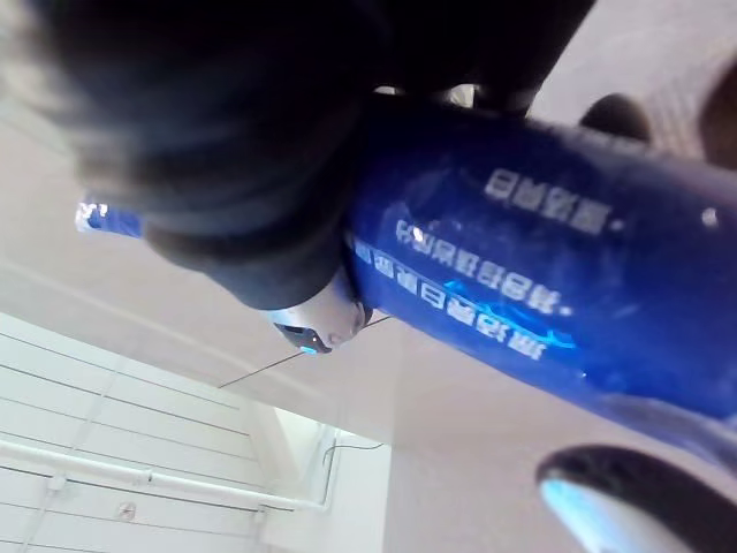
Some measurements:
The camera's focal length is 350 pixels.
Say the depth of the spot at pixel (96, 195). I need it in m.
~0.061 metres
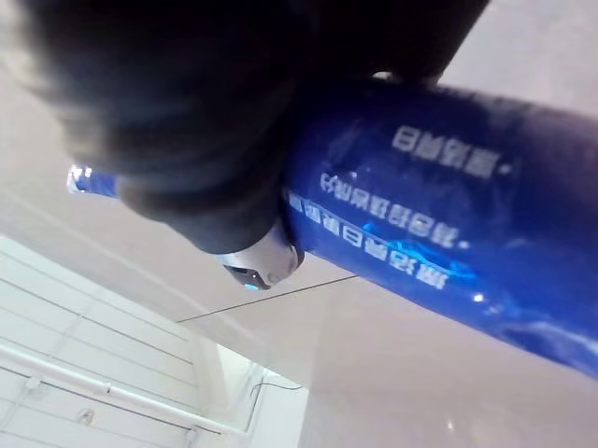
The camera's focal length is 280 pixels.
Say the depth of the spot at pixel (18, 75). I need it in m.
~0.045 metres
